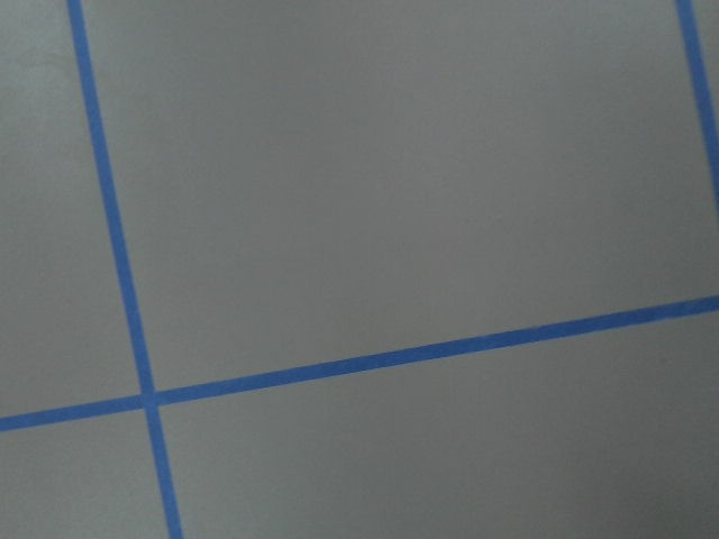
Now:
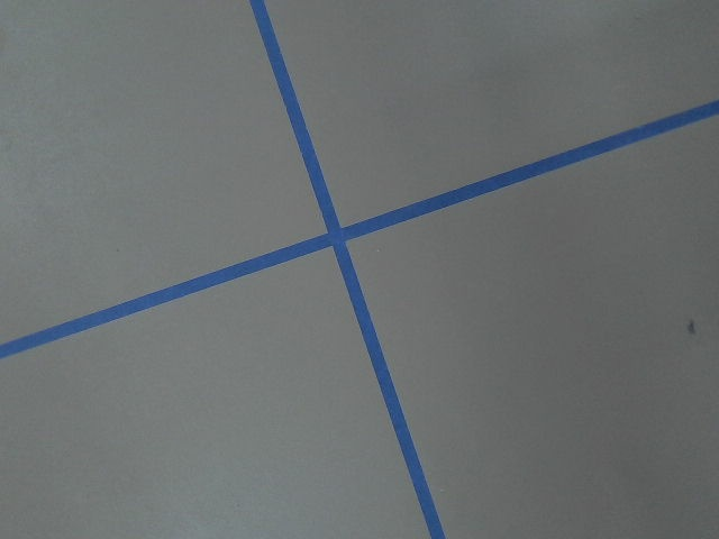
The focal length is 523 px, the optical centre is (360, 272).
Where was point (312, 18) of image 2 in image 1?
[156, 167]
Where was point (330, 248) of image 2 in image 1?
[141, 411]
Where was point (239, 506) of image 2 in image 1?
out of view
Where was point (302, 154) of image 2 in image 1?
[126, 308]
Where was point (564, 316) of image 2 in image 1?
[374, 522]
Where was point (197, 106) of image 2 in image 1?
[26, 241]
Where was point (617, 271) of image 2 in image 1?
[437, 485]
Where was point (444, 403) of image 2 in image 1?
out of view
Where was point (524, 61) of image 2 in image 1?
[369, 246]
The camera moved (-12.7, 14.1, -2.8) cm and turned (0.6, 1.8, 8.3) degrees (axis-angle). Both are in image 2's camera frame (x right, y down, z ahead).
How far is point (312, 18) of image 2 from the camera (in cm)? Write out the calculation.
In image 1: (156, 167)
Lens distortion: small
With the camera's turn undone = (156, 167) rotated by (-0.6, -1.8, -8.3) degrees = (124, 203)
Shift in x = 124 - 312 = -188 px
Pixels from centre = 124 - 360 = -236 px
Depth = (focal length * move right - pixels from centre * move ahead) / shift = (523 * (-12.7) - (-236) * (-2.8)) / (-188) = (-6642.1 - 660.8) / (-188) = -7302.9 / (-188) = 38.8 cm
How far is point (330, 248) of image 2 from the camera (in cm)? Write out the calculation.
In image 1: (141, 411)
Lens distortion: small
With the camera's turn undone = (141, 411) rotated by (-0.6, -1.8, -8.3) degrees = (144, 451)
Shift in y = 451 - 248 = 203 px
Pixels from centre = 451 - 272 = 179 px
Depth = (focal length * move down - pixels from centre * move ahead) / shift = (523 * 14.1 - 179 * (-2.8)) / 203 = (7374.3 - (-501.2)) / 203 = 7875.5 / 203 = 38.8 cm
